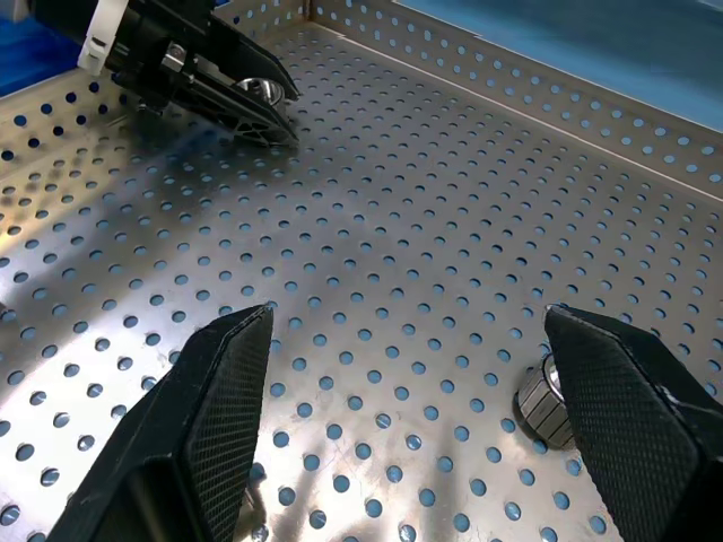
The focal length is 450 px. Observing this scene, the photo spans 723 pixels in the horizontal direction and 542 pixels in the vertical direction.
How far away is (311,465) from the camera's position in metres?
0.177

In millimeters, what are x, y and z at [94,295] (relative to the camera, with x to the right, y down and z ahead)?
(-125, 11, 212)

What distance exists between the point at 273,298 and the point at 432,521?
11.9 cm

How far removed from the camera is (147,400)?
65 millimetres

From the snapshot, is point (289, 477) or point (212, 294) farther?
point (212, 294)

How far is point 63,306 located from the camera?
0.208 meters

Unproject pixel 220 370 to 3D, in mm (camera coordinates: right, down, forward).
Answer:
(-21, 16, 70)

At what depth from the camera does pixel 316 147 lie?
0.291 metres

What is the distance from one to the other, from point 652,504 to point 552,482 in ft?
0.440

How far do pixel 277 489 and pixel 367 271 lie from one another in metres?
0.113

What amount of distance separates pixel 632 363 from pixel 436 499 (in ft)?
0.419

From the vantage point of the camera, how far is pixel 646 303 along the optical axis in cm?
24.0

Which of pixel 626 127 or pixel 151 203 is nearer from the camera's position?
pixel 151 203

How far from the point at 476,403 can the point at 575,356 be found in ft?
0.392

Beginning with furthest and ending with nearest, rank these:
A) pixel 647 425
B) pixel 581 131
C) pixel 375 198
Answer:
pixel 581 131 > pixel 375 198 > pixel 647 425

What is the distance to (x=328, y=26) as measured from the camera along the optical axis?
0.385 metres

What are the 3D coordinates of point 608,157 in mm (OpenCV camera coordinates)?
(181, -82, 315)

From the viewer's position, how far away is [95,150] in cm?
26.9

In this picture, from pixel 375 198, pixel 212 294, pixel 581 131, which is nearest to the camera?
pixel 212 294

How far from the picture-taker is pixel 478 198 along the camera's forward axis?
0.276 metres

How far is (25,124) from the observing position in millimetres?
244

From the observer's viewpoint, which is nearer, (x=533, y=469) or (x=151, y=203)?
(x=533, y=469)

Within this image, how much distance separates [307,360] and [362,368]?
0.025 meters
